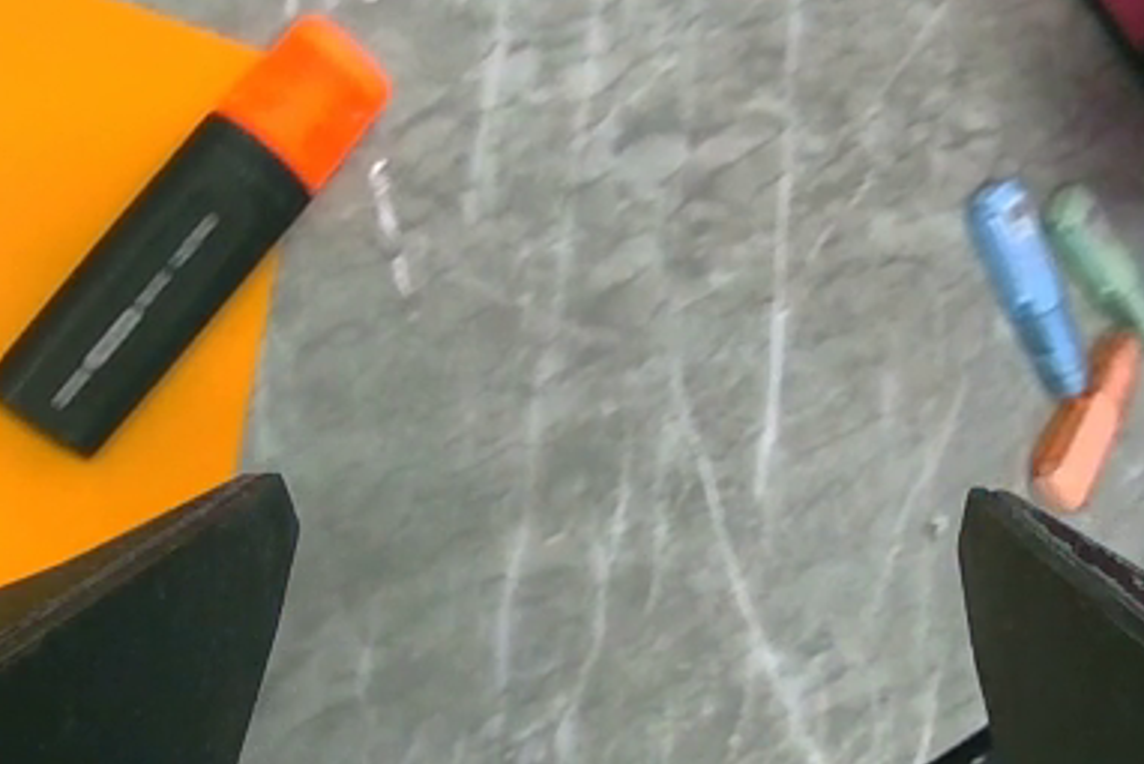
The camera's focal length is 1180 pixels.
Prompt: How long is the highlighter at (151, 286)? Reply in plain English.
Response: End to end, the highlighter at (151, 286) spans about 10.5 cm.

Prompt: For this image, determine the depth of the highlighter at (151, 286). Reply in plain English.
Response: Looking through the camera, the highlighter at (151, 286) is about 23.2 cm away.

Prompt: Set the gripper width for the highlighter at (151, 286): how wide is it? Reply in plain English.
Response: To fit around the highlighter at (151, 286), the fingers should spread 2.6 cm.

